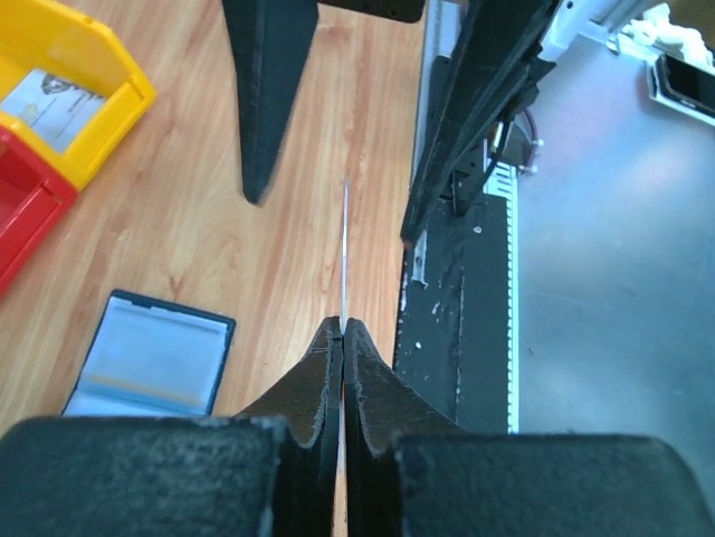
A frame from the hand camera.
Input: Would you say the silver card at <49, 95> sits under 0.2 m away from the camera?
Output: no
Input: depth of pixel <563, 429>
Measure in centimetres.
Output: about 47.1 cm
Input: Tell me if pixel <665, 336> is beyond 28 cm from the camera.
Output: yes
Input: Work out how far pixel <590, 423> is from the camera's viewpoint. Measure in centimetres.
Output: about 48.4 cm
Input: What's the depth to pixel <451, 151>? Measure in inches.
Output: about 5.2 in
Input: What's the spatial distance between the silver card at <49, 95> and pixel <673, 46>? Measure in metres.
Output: about 0.897 m
